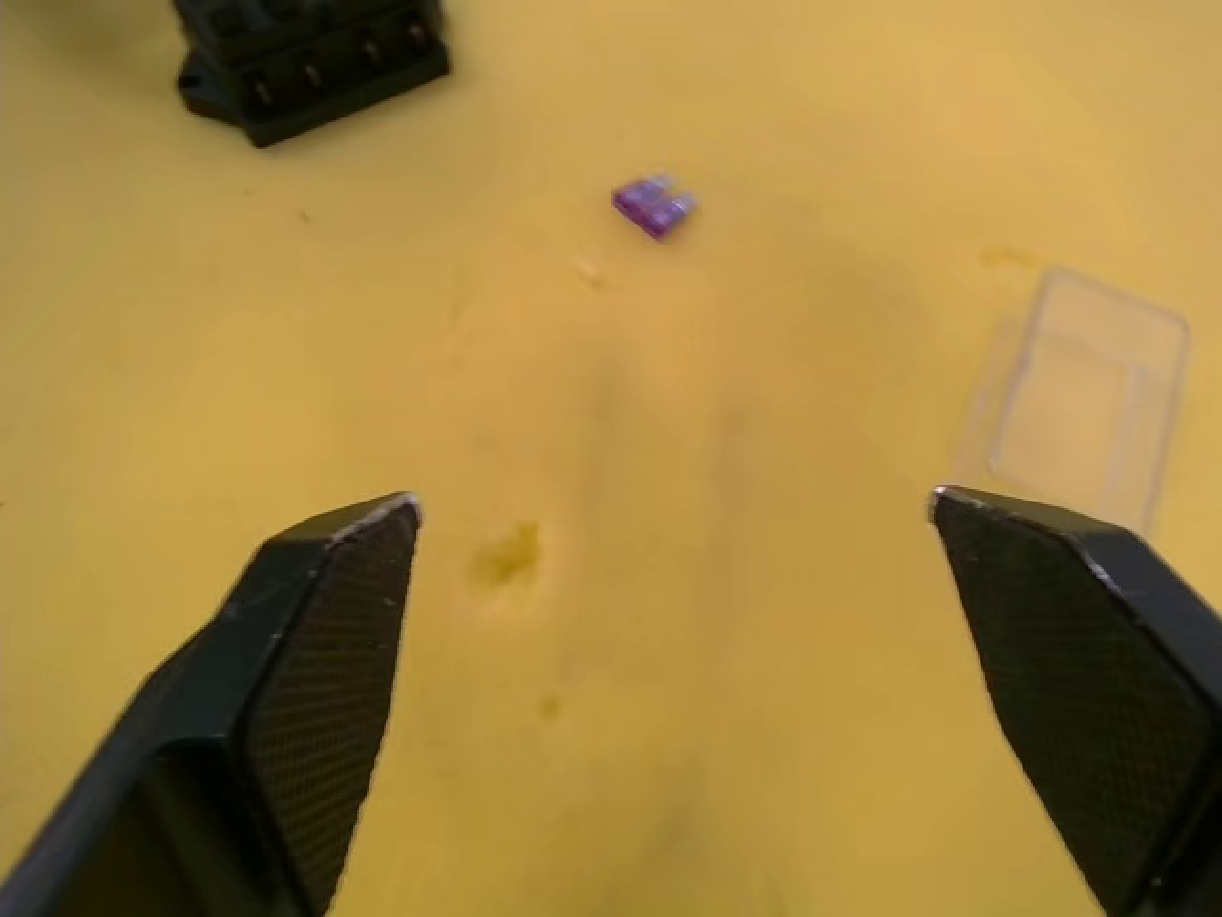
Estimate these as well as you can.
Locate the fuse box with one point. (312, 60)
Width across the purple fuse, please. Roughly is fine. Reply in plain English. Somewhere near 2 cm.
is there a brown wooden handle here Nope
